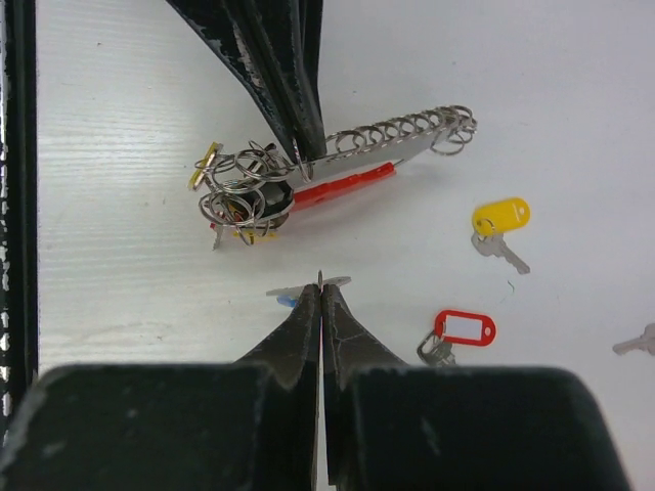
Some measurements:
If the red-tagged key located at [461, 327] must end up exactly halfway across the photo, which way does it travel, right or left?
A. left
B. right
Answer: A
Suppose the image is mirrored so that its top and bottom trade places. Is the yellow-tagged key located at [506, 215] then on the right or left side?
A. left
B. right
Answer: B
